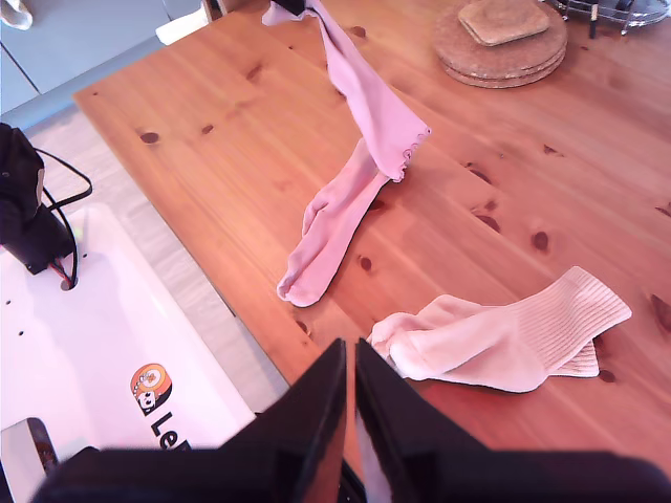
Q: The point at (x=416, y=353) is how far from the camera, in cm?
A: about 37.8 centimetres
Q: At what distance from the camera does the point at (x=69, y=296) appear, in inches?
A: about 20.5 inches
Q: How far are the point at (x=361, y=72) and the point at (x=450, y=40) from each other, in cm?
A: about 26.3 centimetres
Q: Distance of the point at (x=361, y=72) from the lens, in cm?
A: about 47.7 centimetres
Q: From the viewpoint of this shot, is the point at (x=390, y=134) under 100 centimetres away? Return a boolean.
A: true
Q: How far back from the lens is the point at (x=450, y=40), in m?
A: about 0.670 metres
